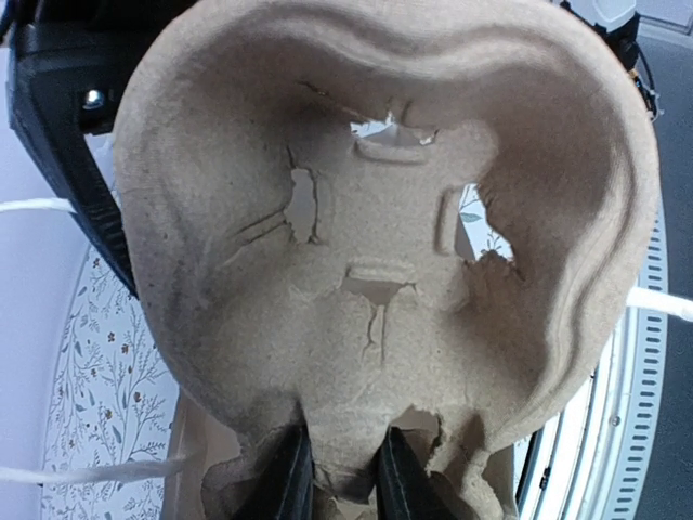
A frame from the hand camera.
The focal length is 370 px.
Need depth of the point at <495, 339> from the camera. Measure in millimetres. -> 87 mm.
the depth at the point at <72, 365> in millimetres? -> 487 mm.
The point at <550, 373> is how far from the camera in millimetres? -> 71 mm.
